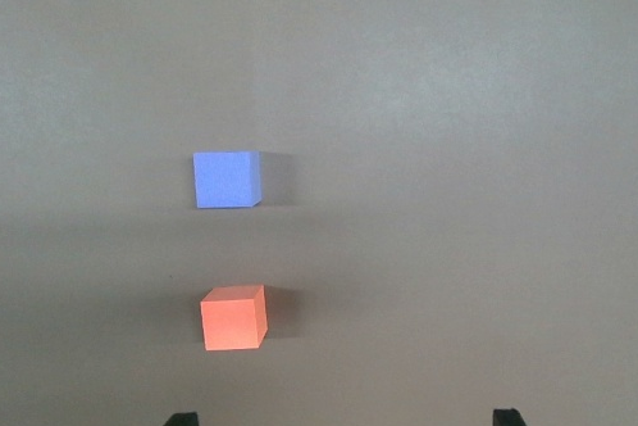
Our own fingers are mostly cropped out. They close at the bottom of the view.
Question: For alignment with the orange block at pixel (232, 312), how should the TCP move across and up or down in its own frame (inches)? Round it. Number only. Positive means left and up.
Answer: [6, -3]

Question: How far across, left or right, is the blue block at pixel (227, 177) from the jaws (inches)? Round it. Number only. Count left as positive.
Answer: 6

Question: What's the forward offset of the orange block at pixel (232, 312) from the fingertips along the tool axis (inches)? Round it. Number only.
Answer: 16

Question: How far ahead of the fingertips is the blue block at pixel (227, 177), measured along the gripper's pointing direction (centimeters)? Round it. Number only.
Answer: 39

